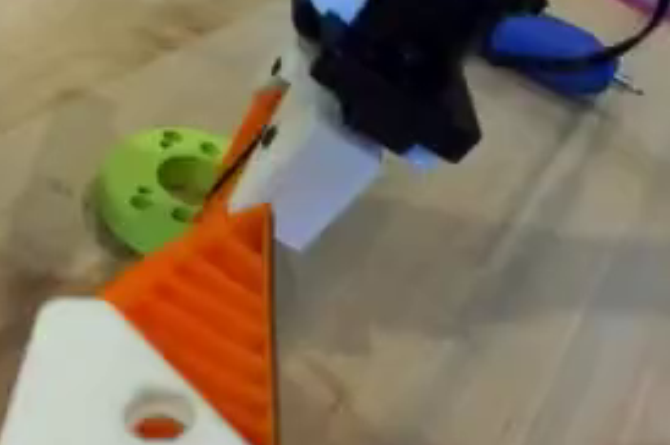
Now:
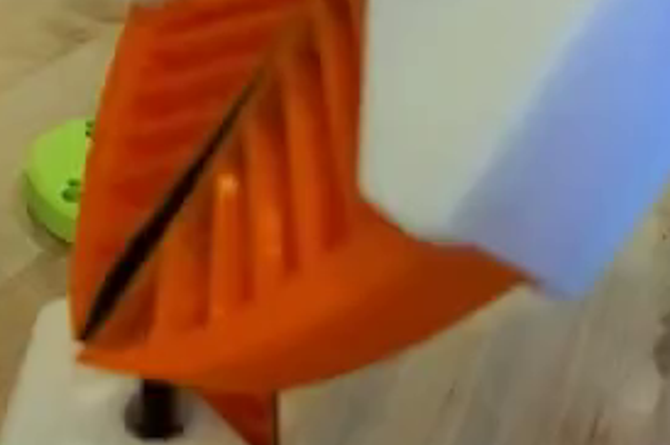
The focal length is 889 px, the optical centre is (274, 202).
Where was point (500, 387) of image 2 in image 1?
[558, 423]
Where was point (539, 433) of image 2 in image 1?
out of view
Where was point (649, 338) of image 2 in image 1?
out of view
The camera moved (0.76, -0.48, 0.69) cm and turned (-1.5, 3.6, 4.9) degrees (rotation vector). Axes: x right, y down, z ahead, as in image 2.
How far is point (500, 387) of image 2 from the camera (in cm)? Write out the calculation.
In image 1: (558, 423)
Lens distortion: small
Corrected for the turn = (558, 423) rotated by (1.5, -3.6, -4.9) degrees = (512, 373)
Shift in y = 373 − 387 = -14 px
Pixels from centre = 373 − 202 = 171 px
Depth = (focal length × move down − pixels from centre × move ahead) / shift = (889 × (-0.48) − 171 × 0.69) / (-14) = (-426.72 − 117.99) / (-14) = -544.71 / (-14) = 38.9 cm
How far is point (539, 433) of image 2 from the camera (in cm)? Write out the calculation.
In image 1: out of view, so can't triangulate
Estimated depth ≈ 37.8 cm
